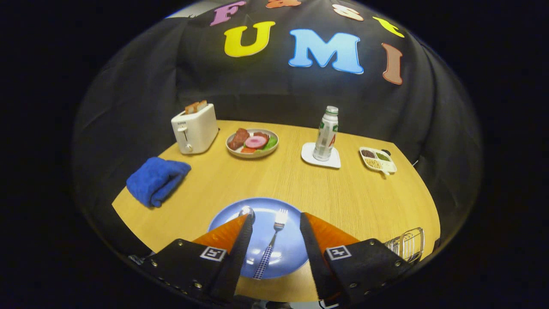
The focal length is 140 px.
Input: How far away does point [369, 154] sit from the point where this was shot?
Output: I'd estimate 48.3 centimeters.
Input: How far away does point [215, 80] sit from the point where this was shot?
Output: I'd estimate 62.8 centimeters.
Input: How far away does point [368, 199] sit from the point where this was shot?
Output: I'd estimate 30.8 centimeters.
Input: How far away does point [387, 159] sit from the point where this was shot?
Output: I'd estimate 45.7 centimeters.
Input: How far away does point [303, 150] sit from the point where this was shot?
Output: I'd estimate 51.1 centimeters.
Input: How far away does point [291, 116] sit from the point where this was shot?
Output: I'd estimate 69.5 centimeters.
